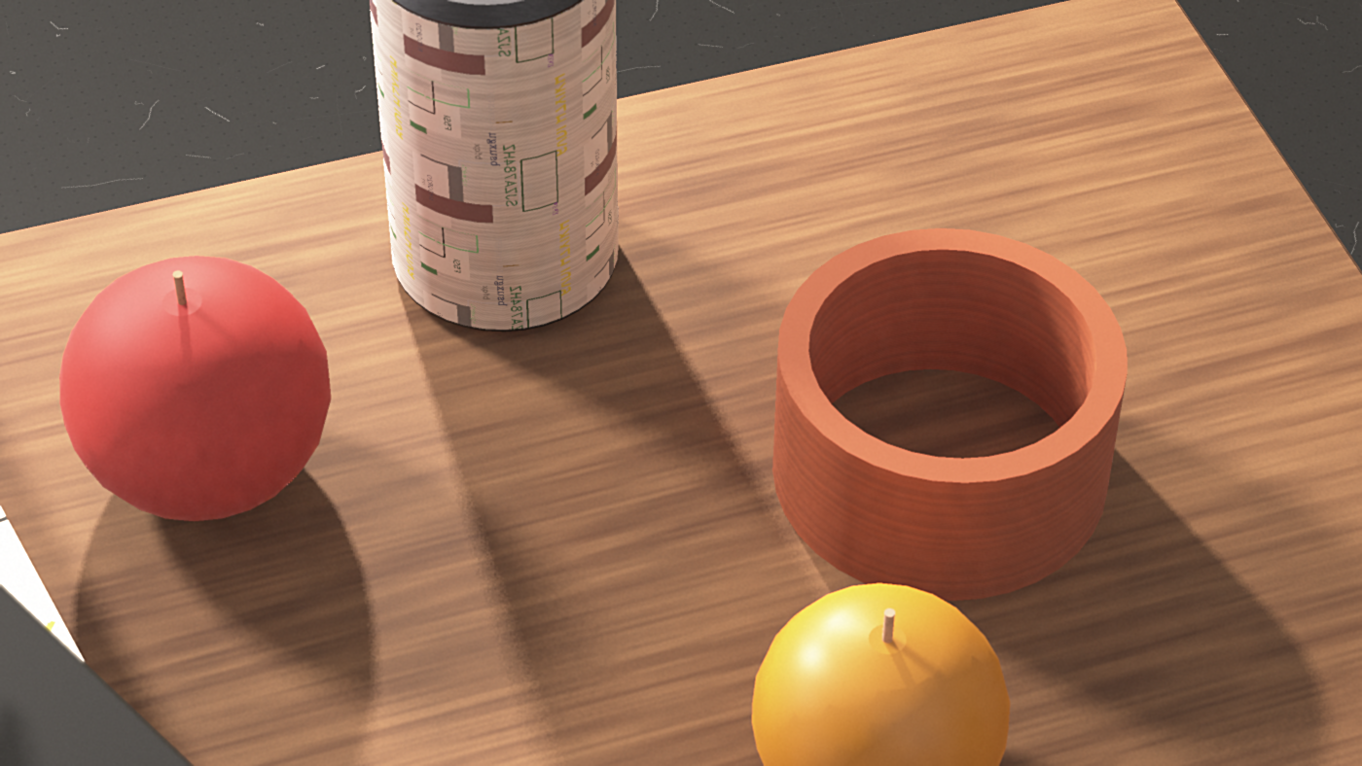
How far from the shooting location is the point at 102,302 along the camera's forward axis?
80.5cm

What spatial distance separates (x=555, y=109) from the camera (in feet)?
2.69

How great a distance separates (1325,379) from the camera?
87.1cm

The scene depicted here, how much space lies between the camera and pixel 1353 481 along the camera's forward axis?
33.26 inches

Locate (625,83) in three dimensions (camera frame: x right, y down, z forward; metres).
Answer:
(-0.036, -0.194, 1.984)

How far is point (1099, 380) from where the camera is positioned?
80.4 cm

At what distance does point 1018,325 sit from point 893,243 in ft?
0.14

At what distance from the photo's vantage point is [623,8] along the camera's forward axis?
2.03 meters

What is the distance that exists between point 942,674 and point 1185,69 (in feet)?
0.99

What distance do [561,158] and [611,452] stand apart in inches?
3.26

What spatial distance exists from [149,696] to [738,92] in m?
0.28

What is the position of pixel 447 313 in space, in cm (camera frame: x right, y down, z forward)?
(-6.7, -2.0, 87.5)

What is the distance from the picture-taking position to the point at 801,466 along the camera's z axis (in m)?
0.81

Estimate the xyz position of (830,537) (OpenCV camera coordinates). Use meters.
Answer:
(0.040, 0.041, 0.816)

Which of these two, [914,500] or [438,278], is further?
[438,278]

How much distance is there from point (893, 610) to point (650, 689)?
0.09 m

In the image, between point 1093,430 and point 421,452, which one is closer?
point 1093,430

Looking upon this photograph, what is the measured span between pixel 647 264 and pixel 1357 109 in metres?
1.17

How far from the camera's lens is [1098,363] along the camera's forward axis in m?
0.81

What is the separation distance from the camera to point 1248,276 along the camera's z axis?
35.37 inches

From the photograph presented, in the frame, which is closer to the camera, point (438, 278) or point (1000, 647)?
point (1000, 647)
